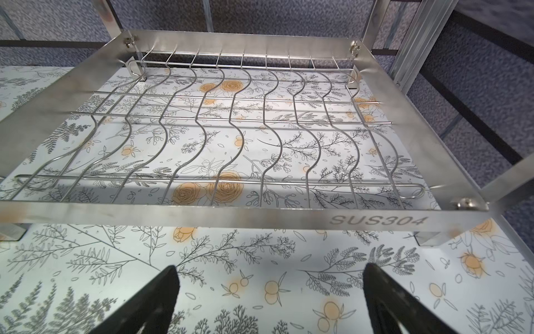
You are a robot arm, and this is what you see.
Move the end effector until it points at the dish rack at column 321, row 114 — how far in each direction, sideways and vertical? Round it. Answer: 8 centimetres right and 3 centimetres up
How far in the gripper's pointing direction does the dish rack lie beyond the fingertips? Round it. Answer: 24 centimetres
